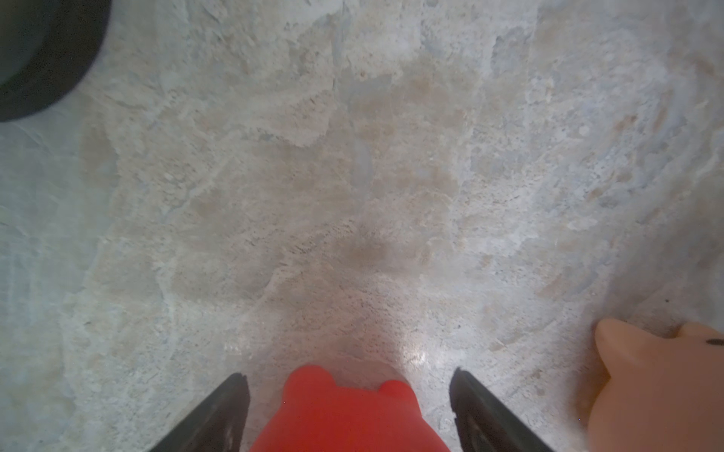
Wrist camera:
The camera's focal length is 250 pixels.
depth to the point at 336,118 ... 108 millimeters.
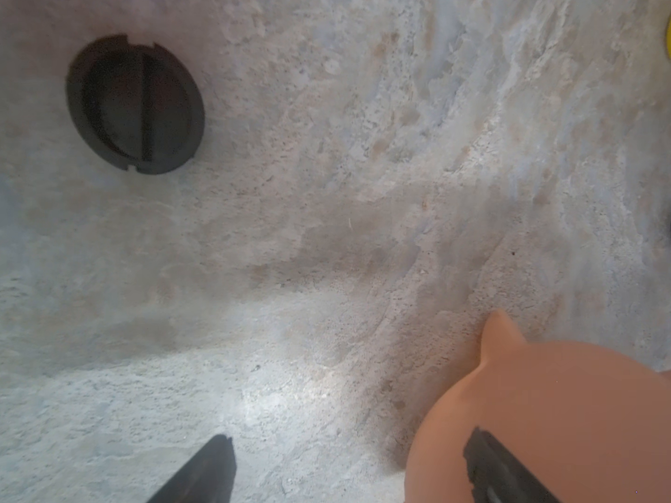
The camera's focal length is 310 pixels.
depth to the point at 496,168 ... 137 millimeters.
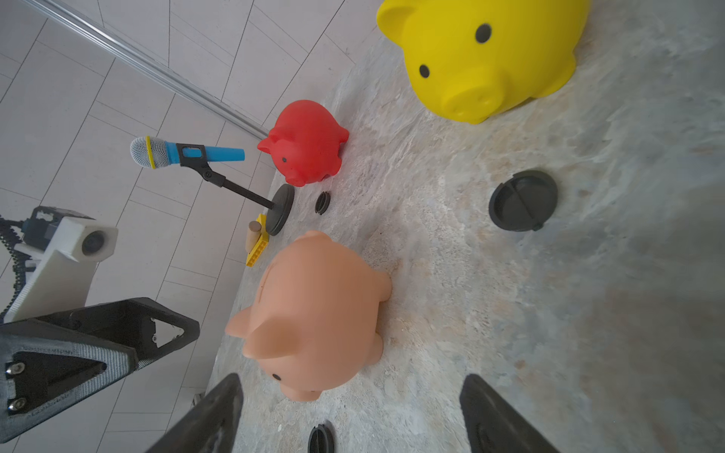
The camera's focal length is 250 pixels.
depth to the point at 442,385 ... 167 millimeters.
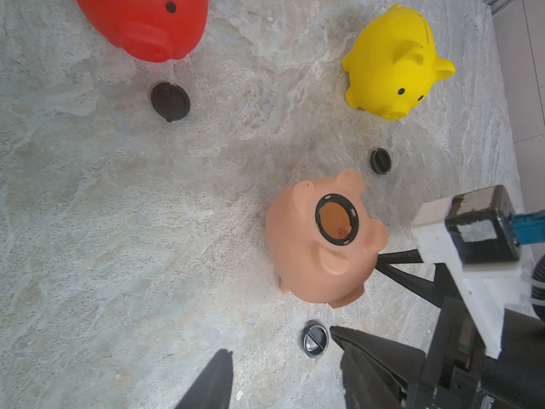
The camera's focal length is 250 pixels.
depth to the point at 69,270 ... 212 millimeters.
